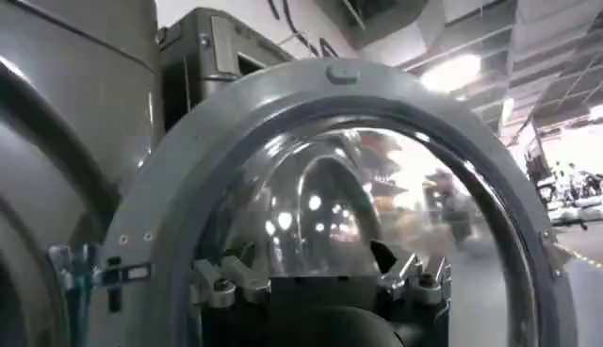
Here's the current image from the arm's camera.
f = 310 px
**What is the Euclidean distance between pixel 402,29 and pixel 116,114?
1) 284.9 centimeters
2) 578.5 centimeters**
2)

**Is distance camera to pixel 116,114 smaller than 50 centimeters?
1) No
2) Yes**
2)

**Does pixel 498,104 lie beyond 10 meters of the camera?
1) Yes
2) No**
2)

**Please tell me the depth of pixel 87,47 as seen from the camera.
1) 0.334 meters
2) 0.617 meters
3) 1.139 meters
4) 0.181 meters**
1)

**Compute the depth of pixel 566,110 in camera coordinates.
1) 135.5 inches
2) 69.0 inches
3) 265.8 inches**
3)

